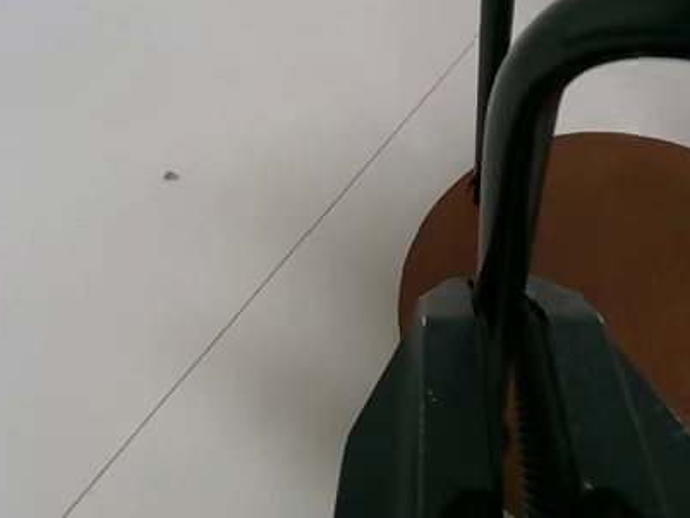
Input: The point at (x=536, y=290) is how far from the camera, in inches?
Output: 3.1
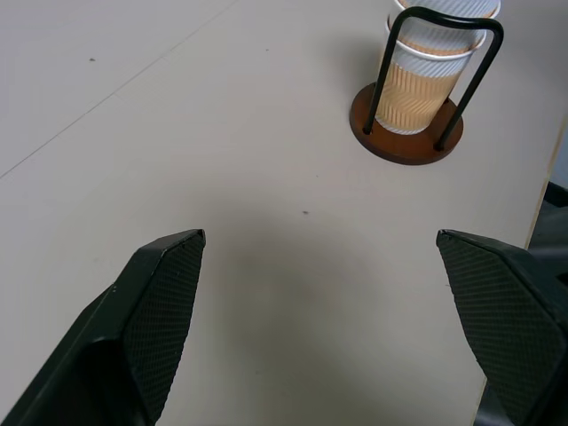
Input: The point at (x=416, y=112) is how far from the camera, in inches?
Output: 11.6
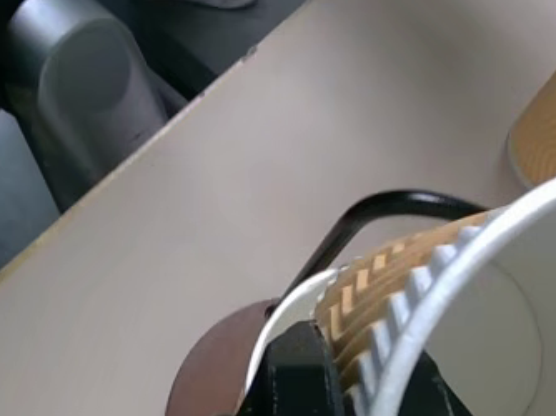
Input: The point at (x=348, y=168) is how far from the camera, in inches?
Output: 11.9
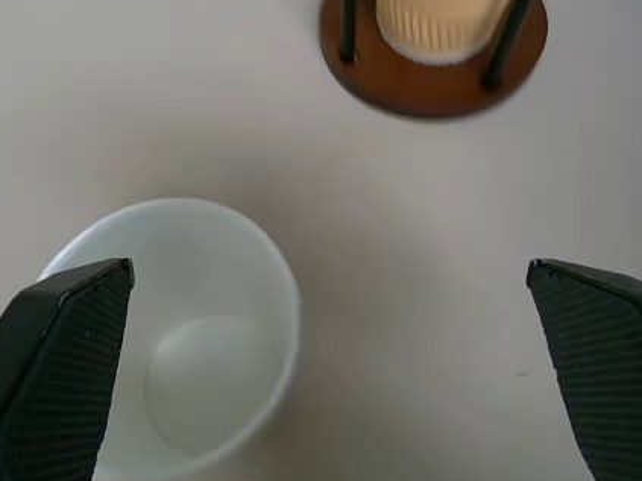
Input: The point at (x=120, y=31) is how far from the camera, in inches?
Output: 11.7
